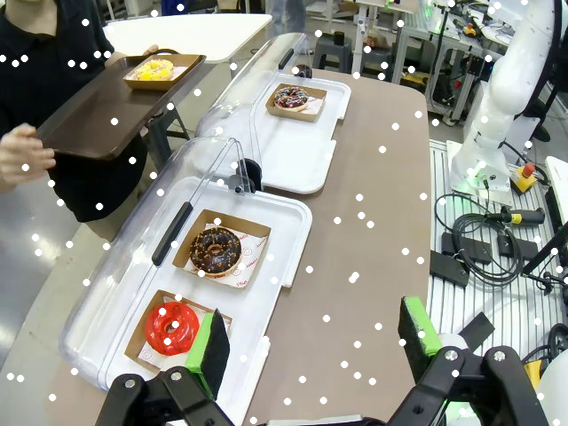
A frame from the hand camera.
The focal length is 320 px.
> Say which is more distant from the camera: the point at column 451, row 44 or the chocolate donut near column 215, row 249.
the point at column 451, row 44
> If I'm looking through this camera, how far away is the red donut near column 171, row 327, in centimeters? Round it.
approximately 48 cm
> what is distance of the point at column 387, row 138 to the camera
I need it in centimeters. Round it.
approximately 79 cm
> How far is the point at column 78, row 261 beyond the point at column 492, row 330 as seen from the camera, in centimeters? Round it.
approximately 90 cm
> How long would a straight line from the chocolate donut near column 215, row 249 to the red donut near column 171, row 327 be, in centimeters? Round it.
approximately 16 cm
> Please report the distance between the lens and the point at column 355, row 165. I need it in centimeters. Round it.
approximately 73 cm
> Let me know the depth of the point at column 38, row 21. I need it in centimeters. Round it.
approximately 38 cm
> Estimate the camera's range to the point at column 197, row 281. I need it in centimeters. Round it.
approximately 54 cm
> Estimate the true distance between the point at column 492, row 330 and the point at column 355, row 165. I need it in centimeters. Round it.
approximately 51 cm
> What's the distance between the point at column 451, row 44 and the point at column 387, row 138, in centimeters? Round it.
approximately 152 cm
